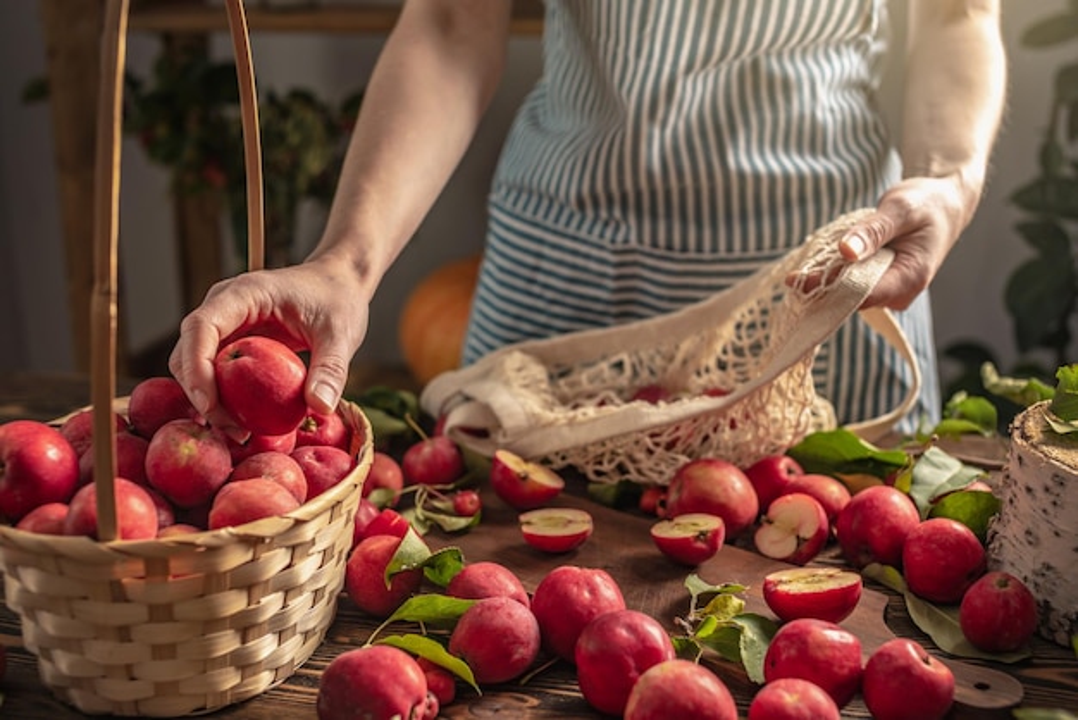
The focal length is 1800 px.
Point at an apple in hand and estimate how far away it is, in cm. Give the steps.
Location: (260, 384)
Opposite edges: (233, 341), (291, 429)
Size in pixels = √((291 − 233)² + (429 − 341)²) = 105 px
Physical size ≈ 6.4 cm
Depth = focal length × physical size / size in pixels = 1800 × 6.4 / 105 = 109.7 cm
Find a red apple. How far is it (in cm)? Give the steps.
Location: (811, 593)
Opposite edges: (763, 593), (860, 593)
Size in pixels = 860 − 763 = 97 px
Physical size ≈ 6.1 cm
Depth = focal length × physical size / size in pixels = 1800 × 6.1 / 97 = 113.2 cm
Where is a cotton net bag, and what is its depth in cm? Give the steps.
Location: (686, 357)
Opposite edges: (452, 436), (892, 319)
Size in pixels = √((892 − 452)² + (436 − 319)²) = 455 px
Physical size ≈ 34.1 cm
Depth = focal length × physical size / size in pixels = 1800 × 34.1 / 455 = 134.9 cm
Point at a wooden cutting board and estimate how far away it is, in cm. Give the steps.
Location: (670, 589)
Opposite edges: (427, 538), (1022, 688)
Size in pixels = √((1022 − 427)² + (688 − 538)²) = 614 px
Physical size ≈ 41.5 cm
Depth = focal length × physical size / size in pixels = 1800 × 41.5 / 614 = 121.7 cm
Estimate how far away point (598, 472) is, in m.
1.362
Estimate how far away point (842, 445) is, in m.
1.326
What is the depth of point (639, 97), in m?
1.504
